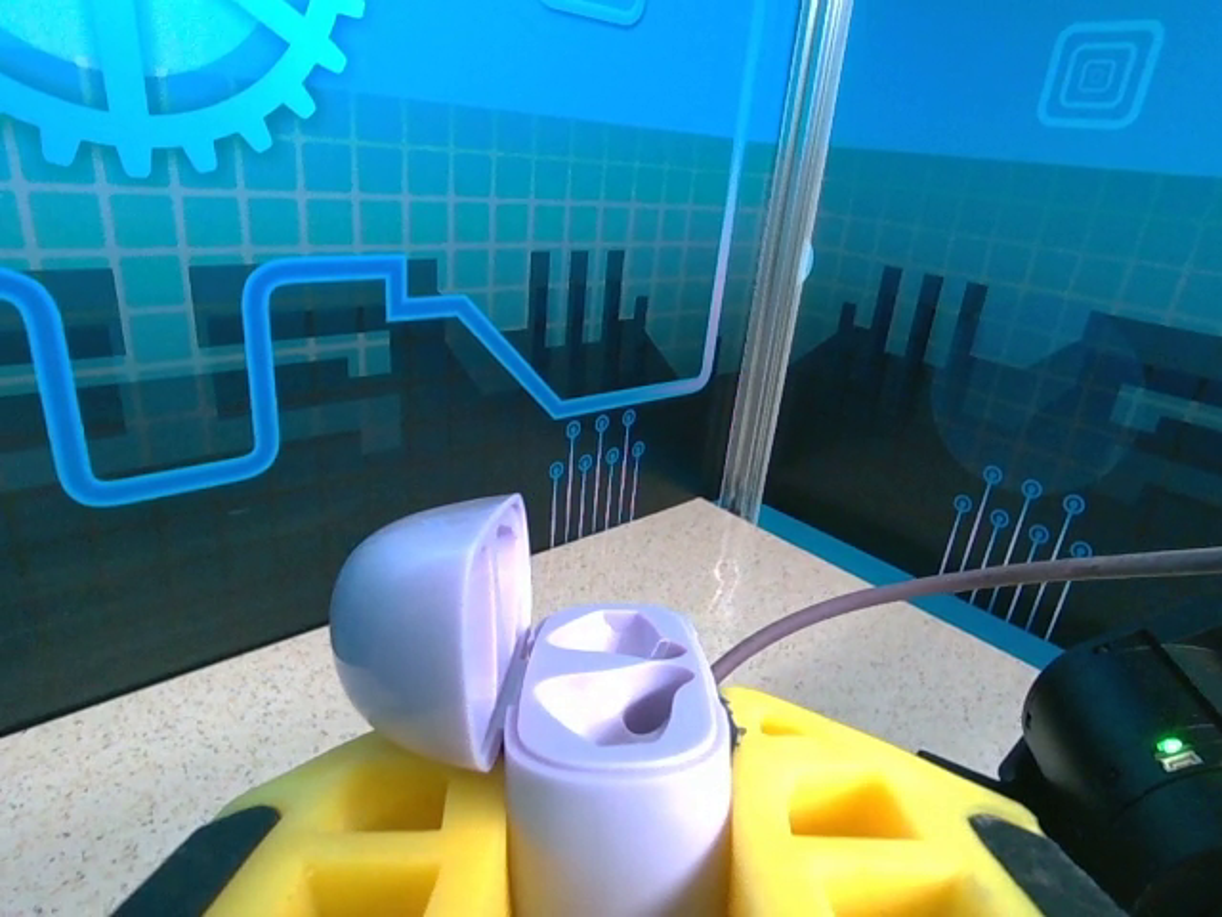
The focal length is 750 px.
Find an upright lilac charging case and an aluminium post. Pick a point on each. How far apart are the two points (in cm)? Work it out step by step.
Upright lilac charging case: at (615, 765), depth ≈ 5.7 cm
Aluminium post: at (774, 268), depth ≈ 81.2 cm
Difference in the image plane ≈ 29.1 cm
Depth difference = 81.2 − 5.7 = 75.5 cm
Total distance = √(difference in the image plane² + depth difference²) = √(29.1² + 75.5²) = 80.9 cm
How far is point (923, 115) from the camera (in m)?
0.689
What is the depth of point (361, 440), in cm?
57.9
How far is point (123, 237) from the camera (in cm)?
43.3
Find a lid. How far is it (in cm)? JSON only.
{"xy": [432, 623], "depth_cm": 5.8}
